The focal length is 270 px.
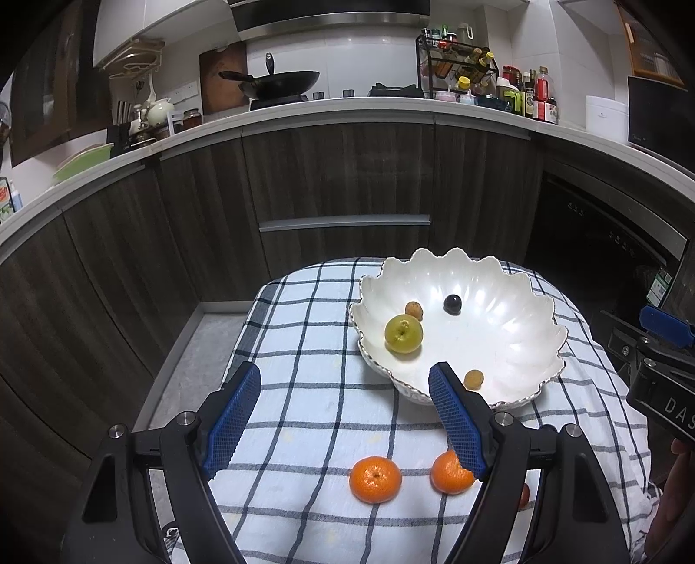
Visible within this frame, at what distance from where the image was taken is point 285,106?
613 mm

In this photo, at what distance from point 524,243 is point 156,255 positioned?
137.3 cm

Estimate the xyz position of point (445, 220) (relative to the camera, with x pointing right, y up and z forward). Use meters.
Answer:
(0.346, 0.257, 0.846)

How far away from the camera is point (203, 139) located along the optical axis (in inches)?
26.65

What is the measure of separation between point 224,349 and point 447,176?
1.04m

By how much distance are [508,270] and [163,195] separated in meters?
1.11

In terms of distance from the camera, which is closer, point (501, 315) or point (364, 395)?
point (364, 395)

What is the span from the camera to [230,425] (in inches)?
3.04

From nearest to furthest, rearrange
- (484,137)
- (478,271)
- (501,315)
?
1. (501,315)
2. (478,271)
3. (484,137)

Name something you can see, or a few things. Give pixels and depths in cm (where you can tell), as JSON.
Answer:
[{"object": "green apple", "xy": [403, 333], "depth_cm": 30.9}, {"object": "checked cloth", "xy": [304, 347], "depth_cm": 35.6}, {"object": "spice rack", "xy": [456, 70]}, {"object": "white scalloped bowl", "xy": [512, 347], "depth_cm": 31.4}, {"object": "wok", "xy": [278, 85], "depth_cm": 73.4}, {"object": "dark grape", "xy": [452, 304], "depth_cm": 37.4}]

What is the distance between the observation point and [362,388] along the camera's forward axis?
30.1 centimetres

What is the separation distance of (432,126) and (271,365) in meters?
0.77

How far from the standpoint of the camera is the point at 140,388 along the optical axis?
2.197 ft

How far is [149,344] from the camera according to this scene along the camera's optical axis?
75.2 cm

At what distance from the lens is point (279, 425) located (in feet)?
0.87

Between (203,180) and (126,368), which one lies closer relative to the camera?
(126,368)

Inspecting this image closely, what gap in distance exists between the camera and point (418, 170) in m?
0.75

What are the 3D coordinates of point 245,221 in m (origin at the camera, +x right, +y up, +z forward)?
(-0.347, 0.261, 0.871)
